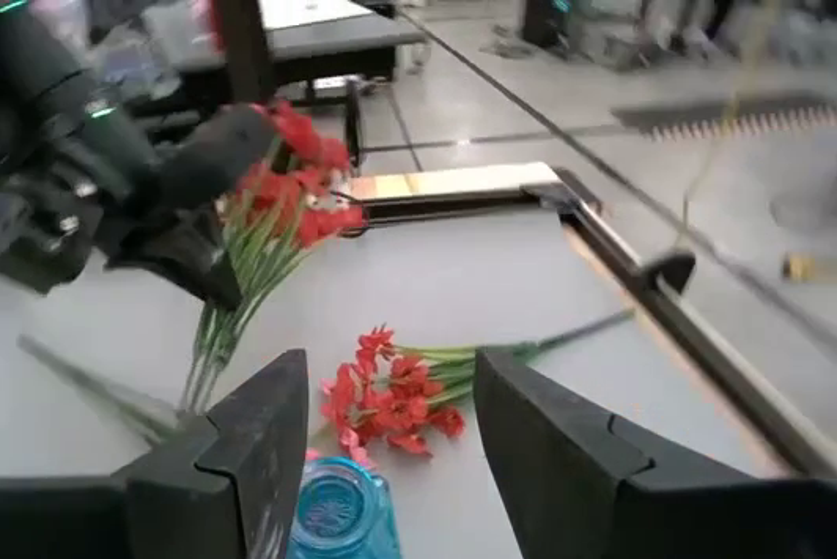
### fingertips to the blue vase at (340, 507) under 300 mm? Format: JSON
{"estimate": true}

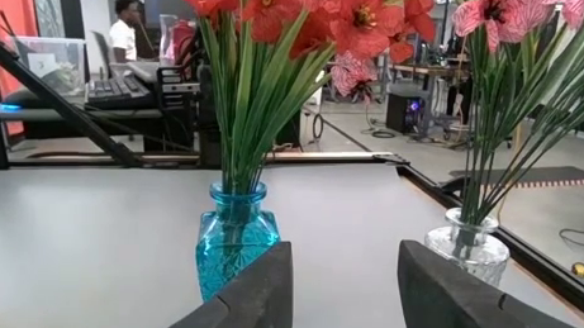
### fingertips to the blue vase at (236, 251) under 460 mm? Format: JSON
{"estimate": true}

